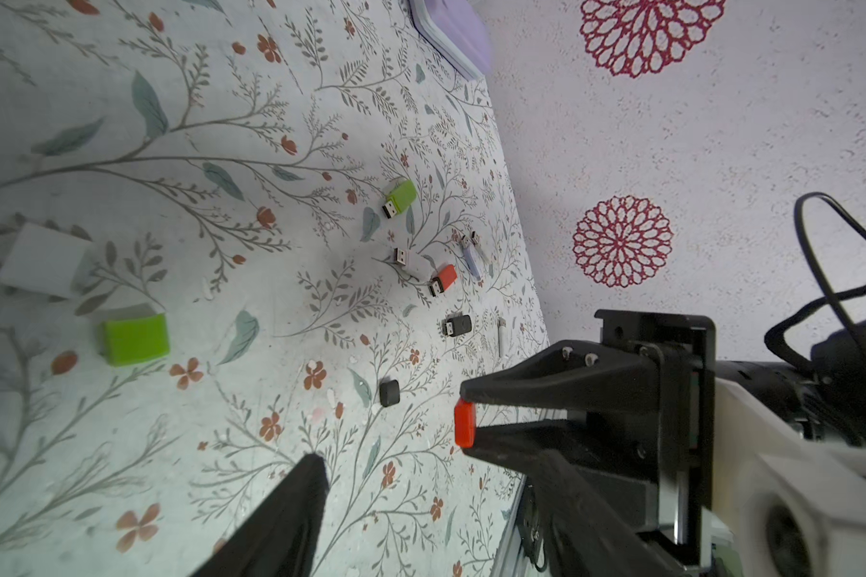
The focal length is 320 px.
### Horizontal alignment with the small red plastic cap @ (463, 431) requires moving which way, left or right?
I'm going with right.

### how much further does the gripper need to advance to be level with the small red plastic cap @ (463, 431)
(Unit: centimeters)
Around 4.3 centimeters to go.

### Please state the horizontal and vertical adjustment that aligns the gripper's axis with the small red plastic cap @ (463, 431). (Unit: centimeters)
Move the gripper 1.1 centimeters right and 3.6 centimeters down.

